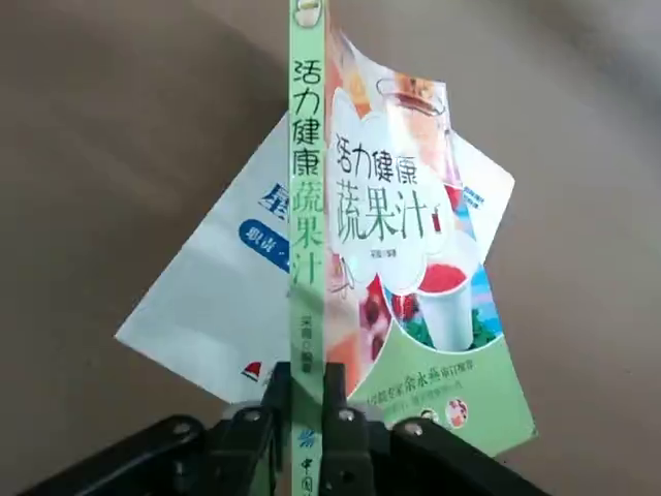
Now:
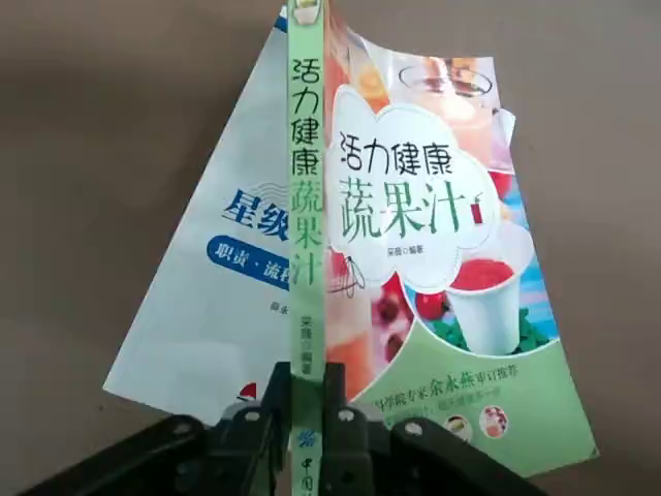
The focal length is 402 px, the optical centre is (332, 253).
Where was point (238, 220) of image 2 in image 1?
[271, 210]
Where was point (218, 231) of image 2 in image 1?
[252, 216]
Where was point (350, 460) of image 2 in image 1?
on the gripper
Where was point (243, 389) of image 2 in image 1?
[248, 365]
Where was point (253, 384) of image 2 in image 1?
[258, 363]
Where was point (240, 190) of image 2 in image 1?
[277, 184]
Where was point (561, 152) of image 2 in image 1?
[541, 224]
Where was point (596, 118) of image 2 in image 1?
[571, 203]
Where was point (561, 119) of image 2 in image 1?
[544, 196]
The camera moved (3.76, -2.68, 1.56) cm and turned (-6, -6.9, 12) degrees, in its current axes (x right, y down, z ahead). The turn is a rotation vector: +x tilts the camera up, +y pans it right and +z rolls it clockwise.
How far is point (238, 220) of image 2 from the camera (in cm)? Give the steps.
Same point in image 1: (271, 210)
Lens distortion: small
With the camera's turn undone = (271, 210) rotated by (6, 6.9, -12) degrees = (307, 177)
Shift in x = 307 − 238 = 69 px
Pixels from centre = 307 − 332 = -25 px
Depth = (focal length × move right − pixels from centre × move ahead) / shift = (402 × 3.76 − (-25) × 1.56) / 69 = (1511.52 − (-39)) / 69 = 1550.52 / 69 = 22.5 cm
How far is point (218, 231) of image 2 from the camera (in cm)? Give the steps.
Same point in image 1: (252, 216)
Lens distortion: small
With the camera's turn undone = (252, 216) rotated by (6, 6.9, -12) degrees = (290, 187)
Shift in x = 290 − 218 = 72 px
Pixels from centre = 290 − 332 = -42 px
Depth = (focal length × move right − pixels from centre × move ahead) / shift = (402 × 3.76 − (-42) × 1.56) / 72 = (1511.52 − (-65.52)) / 72 = 1577.04 / 72 = 21.9 cm
